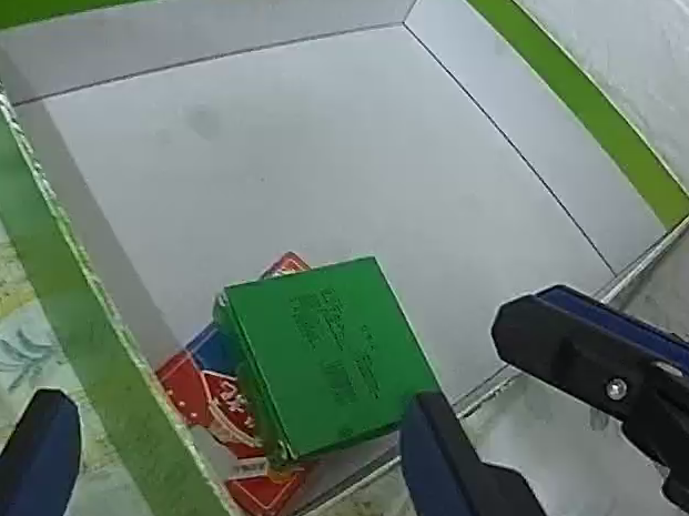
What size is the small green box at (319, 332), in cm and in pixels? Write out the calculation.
Actual size ≈ 5.9 cm
Opposite edges: (297, 273), (360, 440)
Size in the image = √((360 − 297)² + (440 − 273)²) = 178 px
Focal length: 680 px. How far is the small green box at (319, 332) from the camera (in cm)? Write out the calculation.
Distance from the camera = focal length × actual size ÷ size in the image = 680 × 5.9 ÷ 178 = 22.5 cm
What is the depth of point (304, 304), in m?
0.220
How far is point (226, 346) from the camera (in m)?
0.222
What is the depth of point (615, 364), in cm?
14.4
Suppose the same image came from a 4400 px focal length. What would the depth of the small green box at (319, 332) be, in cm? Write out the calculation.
Distance from the camera = focal length × actual size ÷ size in the image = 4400 × 5.9 ÷ 178 = 145.8 cm
